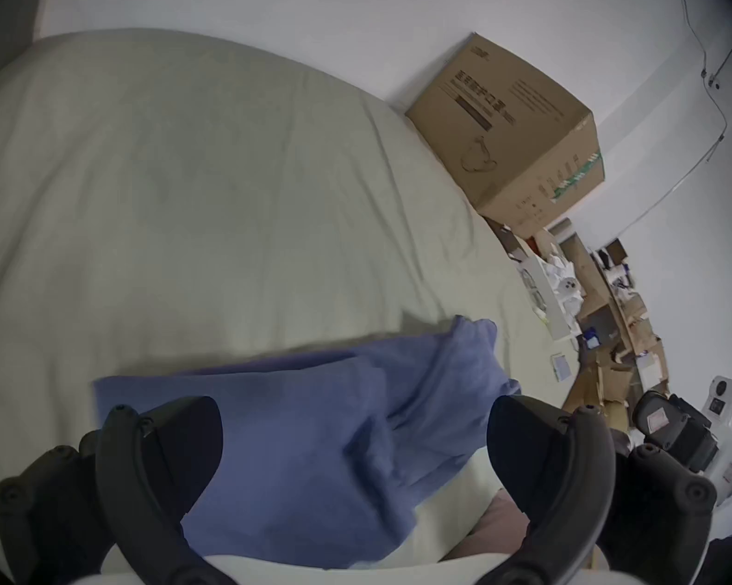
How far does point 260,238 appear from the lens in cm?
24.7

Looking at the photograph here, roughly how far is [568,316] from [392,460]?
81.4 cm

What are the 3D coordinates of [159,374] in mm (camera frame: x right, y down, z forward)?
(-144, 60, 142)

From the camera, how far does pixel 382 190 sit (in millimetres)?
438

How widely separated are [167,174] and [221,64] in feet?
1.413

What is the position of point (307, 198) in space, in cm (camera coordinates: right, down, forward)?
(-7.4, -12.0, 31.6)

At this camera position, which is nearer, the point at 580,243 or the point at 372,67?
the point at 372,67

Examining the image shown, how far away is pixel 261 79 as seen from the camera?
426 mm

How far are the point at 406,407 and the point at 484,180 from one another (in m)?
0.760

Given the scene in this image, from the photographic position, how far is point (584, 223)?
6.736 feet

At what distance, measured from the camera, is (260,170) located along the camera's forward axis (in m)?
0.292

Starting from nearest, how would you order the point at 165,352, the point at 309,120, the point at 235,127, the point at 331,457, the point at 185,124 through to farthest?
the point at 165,352, the point at 331,457, the point at 185,124, the point at 235,127, the point at 309,120

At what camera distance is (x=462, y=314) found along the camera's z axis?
397mm

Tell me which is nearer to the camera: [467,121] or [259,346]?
[259,346]

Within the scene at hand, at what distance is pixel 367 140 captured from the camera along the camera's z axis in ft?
1.740

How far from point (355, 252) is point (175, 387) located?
9.61 inches

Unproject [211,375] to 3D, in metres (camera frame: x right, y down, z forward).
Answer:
(-0.103, 0.057, 0.152)

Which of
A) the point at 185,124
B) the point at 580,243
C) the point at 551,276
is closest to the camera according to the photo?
the point at 185,124

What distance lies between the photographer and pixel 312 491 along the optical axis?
154mm

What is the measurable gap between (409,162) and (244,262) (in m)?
0.536

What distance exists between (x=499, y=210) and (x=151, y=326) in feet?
3.055

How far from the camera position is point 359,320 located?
0.271 metres

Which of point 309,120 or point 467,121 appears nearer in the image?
point 309,120
